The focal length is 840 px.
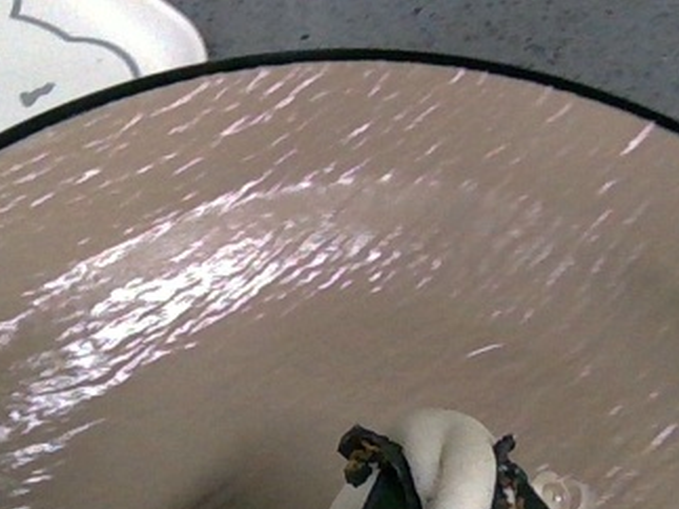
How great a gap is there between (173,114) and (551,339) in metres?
0.086

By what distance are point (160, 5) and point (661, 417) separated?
7.75 inches

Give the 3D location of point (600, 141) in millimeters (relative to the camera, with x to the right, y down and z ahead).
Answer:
(52, -22, 167)

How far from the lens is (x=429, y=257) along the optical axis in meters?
0.170

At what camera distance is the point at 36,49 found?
26.3 cm

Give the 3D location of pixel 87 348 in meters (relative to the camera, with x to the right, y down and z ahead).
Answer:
(-0.047, 0.017, 0.156)

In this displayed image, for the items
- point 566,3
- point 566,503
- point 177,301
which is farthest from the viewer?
point 566,3

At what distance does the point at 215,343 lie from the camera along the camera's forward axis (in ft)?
0.531

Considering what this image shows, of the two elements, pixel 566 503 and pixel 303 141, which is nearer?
pixel 566 503

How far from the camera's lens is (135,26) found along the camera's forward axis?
0.269 meters

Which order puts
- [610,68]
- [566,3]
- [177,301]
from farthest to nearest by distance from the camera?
[566,3]
[610,68]
[177,301]

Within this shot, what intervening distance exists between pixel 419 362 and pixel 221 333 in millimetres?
39

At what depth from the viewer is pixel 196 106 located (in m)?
0.168

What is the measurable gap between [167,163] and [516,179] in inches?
2.74

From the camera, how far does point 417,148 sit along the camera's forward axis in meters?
0.173

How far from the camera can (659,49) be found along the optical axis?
0.867ft

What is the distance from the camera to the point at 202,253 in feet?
0.548

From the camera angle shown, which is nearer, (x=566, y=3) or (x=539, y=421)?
(x=539, y=421)

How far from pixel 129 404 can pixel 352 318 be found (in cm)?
4.5

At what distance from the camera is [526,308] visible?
0.542 feet

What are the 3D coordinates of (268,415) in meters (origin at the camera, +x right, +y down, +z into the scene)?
(-0.013, 0.030, 0.155)

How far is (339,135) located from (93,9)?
0.461ft

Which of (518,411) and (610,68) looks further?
(610,68)
